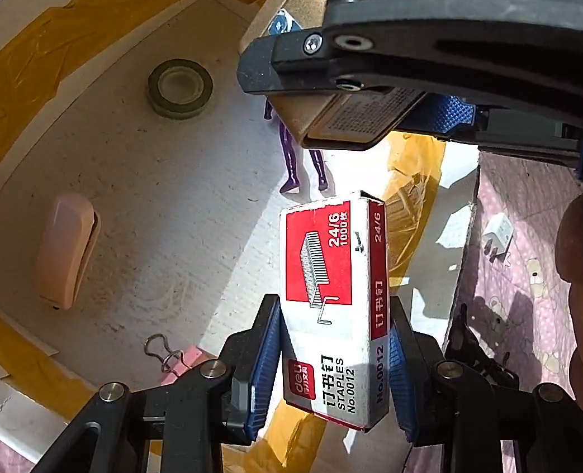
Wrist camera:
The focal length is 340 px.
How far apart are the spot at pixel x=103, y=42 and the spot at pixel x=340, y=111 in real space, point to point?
That's roughly 7.4 inches.
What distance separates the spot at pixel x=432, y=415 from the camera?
Roughly 2.7 inches from the viewpoint.
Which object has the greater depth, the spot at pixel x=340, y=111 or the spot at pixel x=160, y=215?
The spot at pixel x=160, y=215 is deeper.
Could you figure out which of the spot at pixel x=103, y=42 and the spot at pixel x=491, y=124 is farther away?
The spot at pixel x=103, y=42, I'd say.
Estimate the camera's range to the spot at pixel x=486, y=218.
14.2 inches, roughly.
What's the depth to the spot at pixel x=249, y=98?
Close to 10.0 inches.
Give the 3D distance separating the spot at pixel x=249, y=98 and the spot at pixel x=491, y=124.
My estimate is 7.7 inches.
